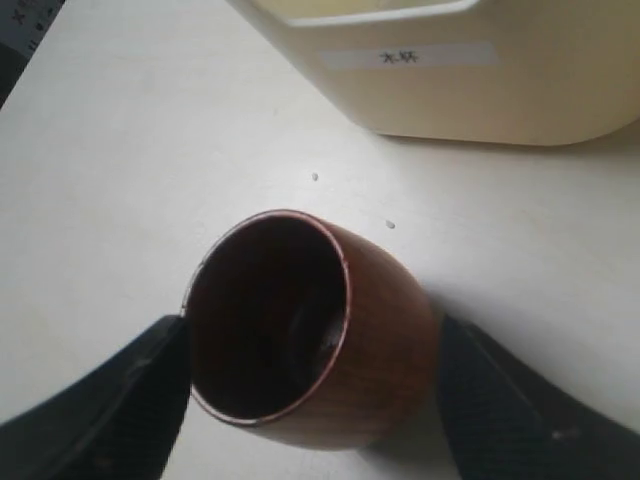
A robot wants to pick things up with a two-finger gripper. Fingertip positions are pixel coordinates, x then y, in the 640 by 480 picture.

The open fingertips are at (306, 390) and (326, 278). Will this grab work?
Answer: No

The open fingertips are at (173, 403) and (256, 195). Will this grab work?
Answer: No

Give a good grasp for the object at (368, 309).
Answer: [[268, 463], [356, 213]]

